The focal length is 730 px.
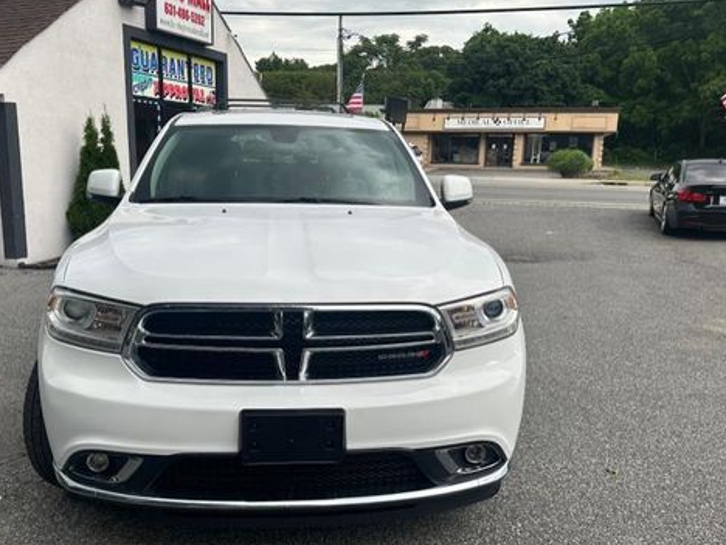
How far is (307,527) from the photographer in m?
2.56

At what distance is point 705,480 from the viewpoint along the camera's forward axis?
3.73 meters

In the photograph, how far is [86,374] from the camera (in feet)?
8.32

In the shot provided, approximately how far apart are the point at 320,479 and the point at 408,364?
1.69 feet

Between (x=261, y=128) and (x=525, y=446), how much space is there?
95.2 inches

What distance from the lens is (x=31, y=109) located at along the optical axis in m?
9.75

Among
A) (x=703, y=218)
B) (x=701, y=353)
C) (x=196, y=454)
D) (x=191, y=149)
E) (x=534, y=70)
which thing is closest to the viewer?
(x=196, y=454)

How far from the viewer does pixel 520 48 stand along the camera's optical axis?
237 ft

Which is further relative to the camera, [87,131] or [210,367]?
[87,131]

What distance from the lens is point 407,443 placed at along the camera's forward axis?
100 inches

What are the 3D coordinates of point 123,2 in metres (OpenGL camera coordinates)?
(-3.84, 4.32, -11.63)

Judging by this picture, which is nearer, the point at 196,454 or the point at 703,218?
the point at 196,454

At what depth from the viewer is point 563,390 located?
16.9ft

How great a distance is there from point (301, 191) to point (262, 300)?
159cm

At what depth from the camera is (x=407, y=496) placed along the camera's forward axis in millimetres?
2598

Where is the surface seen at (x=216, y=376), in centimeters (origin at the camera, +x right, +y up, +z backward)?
(-52, -37, -254)

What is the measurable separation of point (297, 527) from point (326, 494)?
0.51ft

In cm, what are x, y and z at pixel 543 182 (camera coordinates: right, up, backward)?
(824, 410, -3394)

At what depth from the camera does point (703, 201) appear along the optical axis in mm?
12925

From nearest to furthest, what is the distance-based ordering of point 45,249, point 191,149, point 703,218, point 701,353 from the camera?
point 191,149
point 701,353
point 45,249
point 703,218

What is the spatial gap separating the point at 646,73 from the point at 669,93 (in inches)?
103

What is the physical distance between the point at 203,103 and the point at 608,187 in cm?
2117

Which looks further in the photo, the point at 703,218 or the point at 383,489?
the point at 703,218
